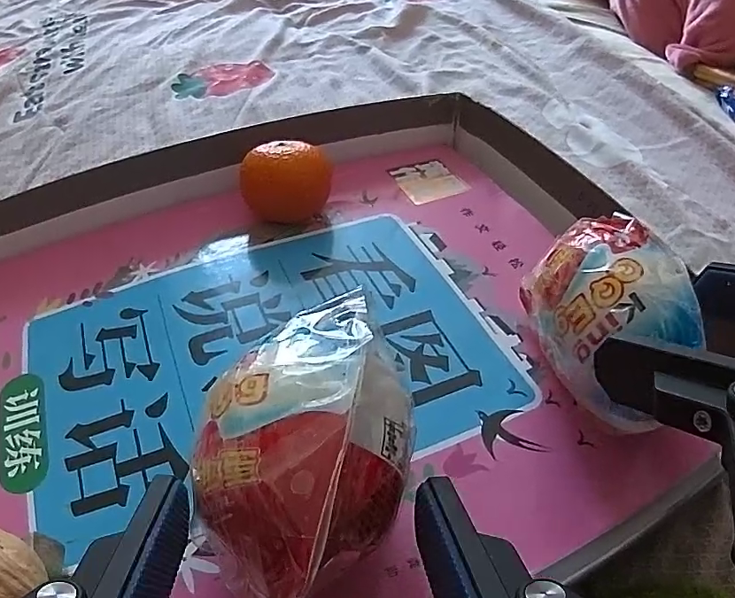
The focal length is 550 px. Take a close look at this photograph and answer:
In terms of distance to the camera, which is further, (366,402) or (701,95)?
(701,95)

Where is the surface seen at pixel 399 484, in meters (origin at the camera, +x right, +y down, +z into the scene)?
(0.007, 0.038, 0.110)

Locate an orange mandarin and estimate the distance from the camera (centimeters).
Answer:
(286, 179), 22.5 centimeters

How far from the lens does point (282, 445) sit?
0.099 m

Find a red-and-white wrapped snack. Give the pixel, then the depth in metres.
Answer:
(303, 448), 0.099 metres

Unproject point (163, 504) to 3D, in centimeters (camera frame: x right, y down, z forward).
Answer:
(-4.0, 4.0, 9.7)

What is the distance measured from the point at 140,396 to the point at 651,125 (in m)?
0.385

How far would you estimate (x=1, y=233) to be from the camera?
8.41 inches

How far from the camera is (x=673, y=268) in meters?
0.144

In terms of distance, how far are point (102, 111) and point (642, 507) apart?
1.216 ft

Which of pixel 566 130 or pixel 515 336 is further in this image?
pixel 566 130

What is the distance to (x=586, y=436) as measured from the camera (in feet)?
0.538

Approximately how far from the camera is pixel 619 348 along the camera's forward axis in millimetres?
133

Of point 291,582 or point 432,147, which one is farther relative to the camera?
point 432,147

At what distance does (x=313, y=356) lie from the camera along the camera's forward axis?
0.114m

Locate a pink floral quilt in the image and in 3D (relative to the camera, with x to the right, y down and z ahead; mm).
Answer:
(104,33), at (-238, -257, 428)

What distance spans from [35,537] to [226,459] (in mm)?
87

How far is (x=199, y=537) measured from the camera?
13.5cm

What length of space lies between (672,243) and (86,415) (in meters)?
0.278

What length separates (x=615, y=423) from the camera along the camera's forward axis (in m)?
0.151
